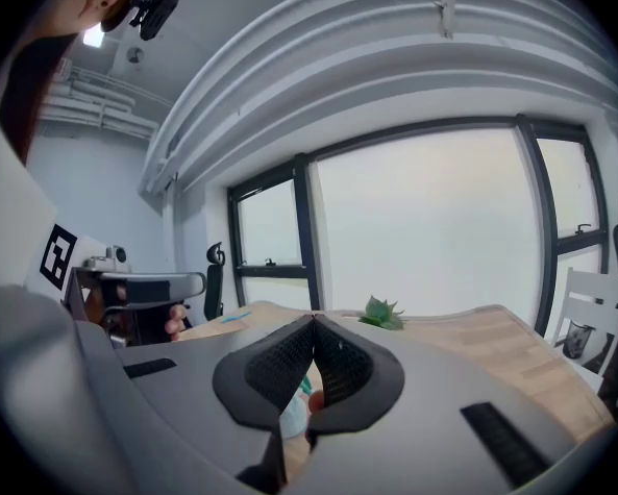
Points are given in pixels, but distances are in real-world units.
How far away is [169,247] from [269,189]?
55.84 inches

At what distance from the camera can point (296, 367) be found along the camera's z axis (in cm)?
9.1

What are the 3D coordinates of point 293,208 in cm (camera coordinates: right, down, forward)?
(-12.6, -30.9, 123.1)

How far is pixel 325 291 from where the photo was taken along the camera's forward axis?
1.18 meters

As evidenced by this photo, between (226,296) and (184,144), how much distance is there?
1.44 m

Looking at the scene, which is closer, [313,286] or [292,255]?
[313,286]

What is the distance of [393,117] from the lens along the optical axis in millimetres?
682

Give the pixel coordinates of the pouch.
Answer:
(293, 415)

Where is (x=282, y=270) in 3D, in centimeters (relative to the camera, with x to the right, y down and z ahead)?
(-21.6, 19.2, 129.5)

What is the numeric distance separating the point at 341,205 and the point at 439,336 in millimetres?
922

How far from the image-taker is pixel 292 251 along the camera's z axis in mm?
1281

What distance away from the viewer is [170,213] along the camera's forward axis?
152.1 cm

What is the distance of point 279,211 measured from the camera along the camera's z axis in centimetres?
130.3

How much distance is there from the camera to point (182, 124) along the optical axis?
0.83 meters

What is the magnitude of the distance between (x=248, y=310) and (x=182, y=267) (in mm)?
1430

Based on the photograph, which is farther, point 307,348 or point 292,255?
point 292,255

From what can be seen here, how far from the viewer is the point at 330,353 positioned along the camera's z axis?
92mm

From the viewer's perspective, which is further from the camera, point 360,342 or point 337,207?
point 337,207
